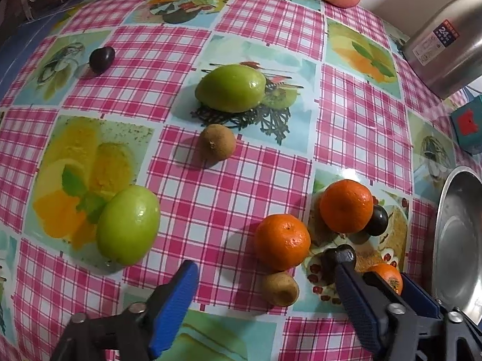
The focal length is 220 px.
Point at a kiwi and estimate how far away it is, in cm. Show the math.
Location: (217, 141)
Edge pixels: (214, 160), (220, 124)
Size in pixels = √((220 − 214)² + (160 − 124)²) = 36 px
Actual size ≈ 2.4 cm
Depth = focal length × actual size ÷ size in pixels = 220 × 2.4 ÷ 36 = 14.7 cm
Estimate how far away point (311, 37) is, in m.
0.20
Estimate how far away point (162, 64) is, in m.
0.16
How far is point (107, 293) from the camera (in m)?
0.12
